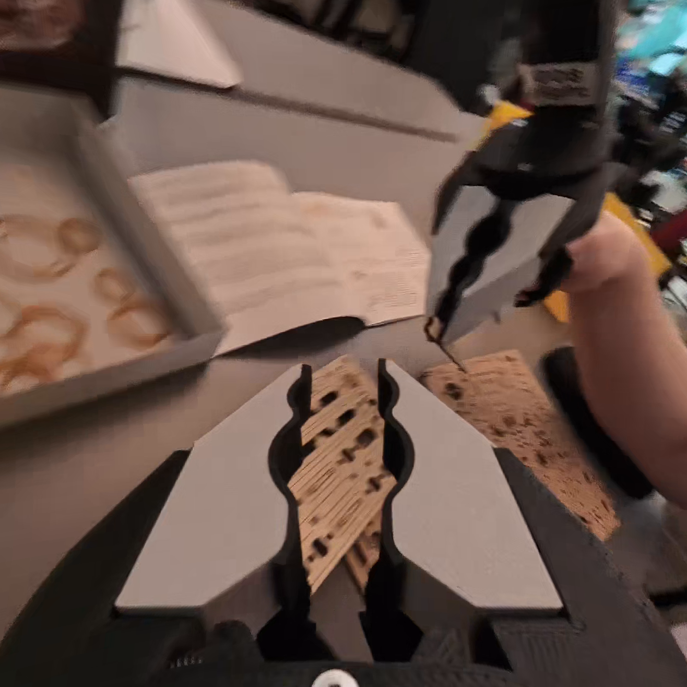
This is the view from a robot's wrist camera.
pixel 179,190 distance to camera ... 30.5 cm
pixel 85,596 camera range ... 6.0 cm
real distance pixel 289,613 to pixel 179,190 ... 27.2 cm
d(pixel 235,573, pixel 285,18) ... 297.5 cm
viewer distance to pixel 29,613 ... 5.8 cm
